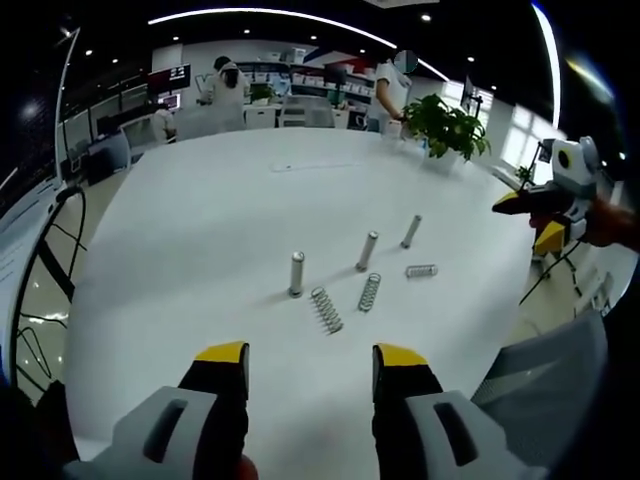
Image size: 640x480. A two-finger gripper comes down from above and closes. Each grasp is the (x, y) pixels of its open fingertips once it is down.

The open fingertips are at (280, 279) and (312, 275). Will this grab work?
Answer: Yes

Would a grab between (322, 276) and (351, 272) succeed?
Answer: No

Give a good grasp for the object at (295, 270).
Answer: [[284, 277], [308, 276]]

